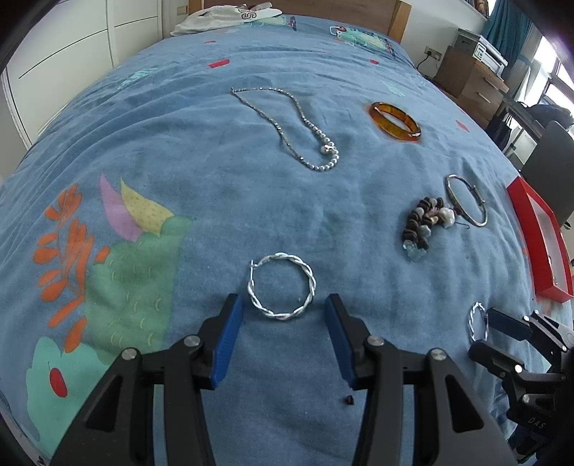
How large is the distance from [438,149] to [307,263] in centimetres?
25.0

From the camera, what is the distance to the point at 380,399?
0.047m

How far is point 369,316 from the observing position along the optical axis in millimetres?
118

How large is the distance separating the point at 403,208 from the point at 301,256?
3.74 inches

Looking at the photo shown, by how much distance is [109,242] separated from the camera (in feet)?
0.387

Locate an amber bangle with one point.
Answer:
(394, 120)

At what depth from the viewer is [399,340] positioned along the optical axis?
0.365 feet

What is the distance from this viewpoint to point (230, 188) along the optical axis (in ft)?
0.474

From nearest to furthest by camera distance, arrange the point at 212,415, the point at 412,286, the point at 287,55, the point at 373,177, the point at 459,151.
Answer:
the point at 212,415 → the point at 412,286 → the point at 373,177 → the point at 459,151 → the point at 287,55

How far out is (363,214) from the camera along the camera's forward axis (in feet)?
0.488

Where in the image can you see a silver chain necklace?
(297, 121)

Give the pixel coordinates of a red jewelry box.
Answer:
[541, 236]

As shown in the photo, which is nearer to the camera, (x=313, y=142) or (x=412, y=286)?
(x=412, y=286)

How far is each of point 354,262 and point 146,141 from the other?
0.659ft

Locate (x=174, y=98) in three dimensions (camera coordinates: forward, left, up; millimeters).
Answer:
(196, 129, 169)

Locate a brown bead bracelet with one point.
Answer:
(423, 225)

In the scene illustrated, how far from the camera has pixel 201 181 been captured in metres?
0.145

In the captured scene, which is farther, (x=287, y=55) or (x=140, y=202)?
(x=287, y=55)

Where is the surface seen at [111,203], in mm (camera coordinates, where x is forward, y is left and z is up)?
(130, 133, 30)

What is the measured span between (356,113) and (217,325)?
10.06 inches

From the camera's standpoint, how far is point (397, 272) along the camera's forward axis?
0.132m

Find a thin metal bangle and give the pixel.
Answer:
(466, 199)
